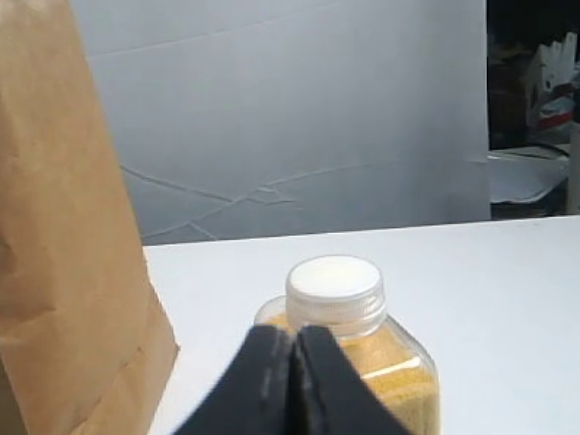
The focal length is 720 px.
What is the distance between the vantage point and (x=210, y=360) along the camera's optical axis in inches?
21.15

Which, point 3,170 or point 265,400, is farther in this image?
point 3,170

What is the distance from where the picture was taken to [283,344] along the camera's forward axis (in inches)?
4.27

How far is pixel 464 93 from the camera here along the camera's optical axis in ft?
3.081

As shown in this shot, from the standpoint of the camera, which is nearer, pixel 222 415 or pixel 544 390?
pixel 222 415

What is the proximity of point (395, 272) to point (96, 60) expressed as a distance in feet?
1.680

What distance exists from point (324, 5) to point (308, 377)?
85.3 centimetres

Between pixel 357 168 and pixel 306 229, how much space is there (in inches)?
4.62

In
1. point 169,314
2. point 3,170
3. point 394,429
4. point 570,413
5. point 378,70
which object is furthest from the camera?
point 378,70

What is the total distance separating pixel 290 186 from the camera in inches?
39.38

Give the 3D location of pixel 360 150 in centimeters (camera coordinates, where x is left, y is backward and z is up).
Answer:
(-9.6, -97.6, 9.1)

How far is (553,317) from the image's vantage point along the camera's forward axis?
1.837 feet

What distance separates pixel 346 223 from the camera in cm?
102.2

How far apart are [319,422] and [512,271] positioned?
583mm

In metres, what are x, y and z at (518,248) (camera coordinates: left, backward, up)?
(-0.213, -0.677, -0.029)

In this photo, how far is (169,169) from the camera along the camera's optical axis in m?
0.989

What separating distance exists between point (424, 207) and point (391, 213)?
0.047 meters

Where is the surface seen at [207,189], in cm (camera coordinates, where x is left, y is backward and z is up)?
(11.5, -100.3, 3.9)

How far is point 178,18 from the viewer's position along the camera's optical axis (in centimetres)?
90.7

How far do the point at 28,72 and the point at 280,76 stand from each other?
24.90 inches

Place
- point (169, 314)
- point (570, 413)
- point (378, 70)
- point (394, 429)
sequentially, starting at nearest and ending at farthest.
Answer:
1. point (394, 429)
2. point (570, 413)
3. point (169, 314)
4. point (378, 70)

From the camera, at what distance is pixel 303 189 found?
1.002 meters

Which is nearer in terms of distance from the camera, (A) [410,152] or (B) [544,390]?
(B) [544,390]
